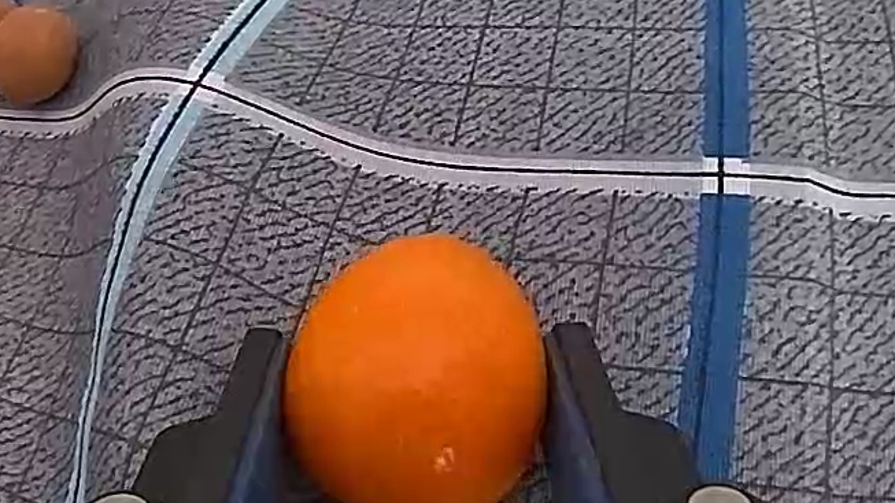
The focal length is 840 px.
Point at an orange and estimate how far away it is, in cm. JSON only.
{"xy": [415, 378], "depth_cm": 9.7}
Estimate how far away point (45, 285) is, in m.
0.163
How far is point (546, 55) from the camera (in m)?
0.172
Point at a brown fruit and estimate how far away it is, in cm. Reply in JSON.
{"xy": [34, 44], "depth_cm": 19.3}
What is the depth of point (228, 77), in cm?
16.8
